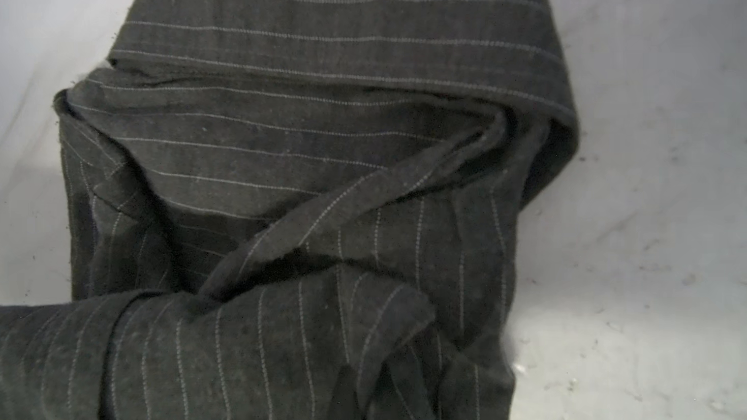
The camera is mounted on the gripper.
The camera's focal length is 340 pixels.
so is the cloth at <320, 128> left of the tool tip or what Yes
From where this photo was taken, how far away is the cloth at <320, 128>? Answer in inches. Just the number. 4.5
